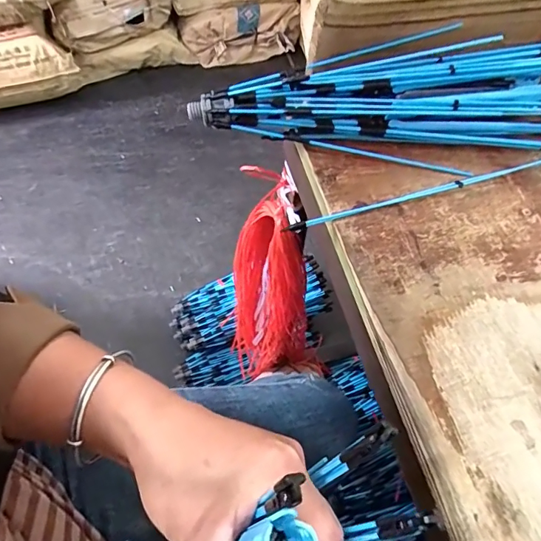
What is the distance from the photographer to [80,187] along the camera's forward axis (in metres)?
1.409

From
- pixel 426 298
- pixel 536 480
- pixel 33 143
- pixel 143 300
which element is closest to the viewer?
pixel 536 480

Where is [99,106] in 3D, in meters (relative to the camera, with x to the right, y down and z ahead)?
(-0.645, -0.617, 1.682)

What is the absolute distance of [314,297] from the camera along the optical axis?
98.9 centimetres

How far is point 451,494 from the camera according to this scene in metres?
0.235

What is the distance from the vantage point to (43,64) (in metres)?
1.501

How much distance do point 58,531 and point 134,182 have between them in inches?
49.97

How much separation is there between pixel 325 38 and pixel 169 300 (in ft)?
3.063

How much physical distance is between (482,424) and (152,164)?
4.607ft

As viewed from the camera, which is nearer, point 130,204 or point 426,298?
point 426,298

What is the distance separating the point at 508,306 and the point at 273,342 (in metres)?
0.457

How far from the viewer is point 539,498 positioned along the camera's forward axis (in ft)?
0.775

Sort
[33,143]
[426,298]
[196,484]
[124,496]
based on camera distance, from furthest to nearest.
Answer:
[33,143] > [124,496] > [426,298] > [196,484]

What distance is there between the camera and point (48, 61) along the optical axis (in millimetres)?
1516

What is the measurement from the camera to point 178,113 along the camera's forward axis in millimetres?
1736

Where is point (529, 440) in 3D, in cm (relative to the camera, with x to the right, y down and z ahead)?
(14.7, 9.6, 25.3)

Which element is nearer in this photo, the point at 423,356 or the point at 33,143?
the point at 423,356

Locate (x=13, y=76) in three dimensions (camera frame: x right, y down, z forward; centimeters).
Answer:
(-86.4, -65.3, 150.2)

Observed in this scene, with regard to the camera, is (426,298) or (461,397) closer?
(461,397)

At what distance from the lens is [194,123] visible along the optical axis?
1.542m

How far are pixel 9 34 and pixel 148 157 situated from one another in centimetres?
60.8

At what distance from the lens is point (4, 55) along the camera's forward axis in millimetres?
1478

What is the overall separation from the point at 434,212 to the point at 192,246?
3.295 feet
